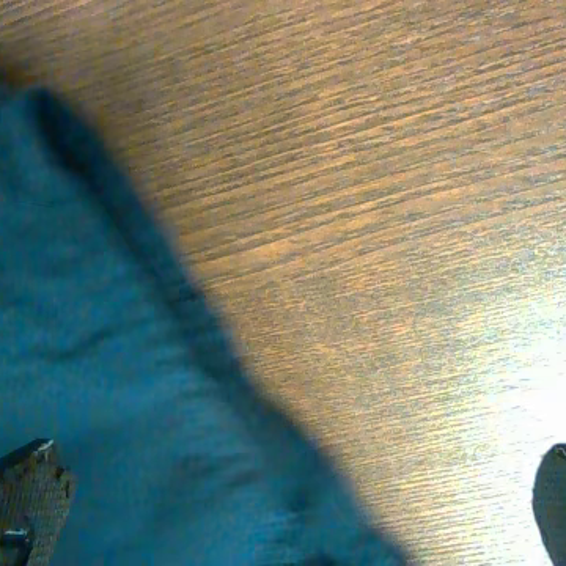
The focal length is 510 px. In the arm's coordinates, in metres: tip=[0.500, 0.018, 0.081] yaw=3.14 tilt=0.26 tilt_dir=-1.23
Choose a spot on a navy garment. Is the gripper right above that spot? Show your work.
Navy garment: pixel (10, 324)
Going straight down, the gripper lands at: (323, 334)
Offset right in the picture ≈ -0.114 m
Offset up in the picture ≈ 0.002 m
Picture right, in the arm's axes = (cos(yaw), sin(yaw)) = (cos(3.14), sin(3.14)) = (-1.000, 0.002)
Picture up, in the arm's axes = (-sin(yaw), cos(yaw)) = (-0.002, -1.000)
Move = offset right × picture right + offset up × picture up = -0.114 × (-1.000, 0.002) + 0.002 × (-0.002, -1.000) = (0.114, -0.002) m
New position = tip + move = (0.500, 0.018) + (0.114, -0.002) = (0.614, 0.016) m
Distance to move = √(0.114² + (-0.002)²) = 0.114 m
Lined up (within 0.02 m)? 0.114 ≥ 0.02, so no
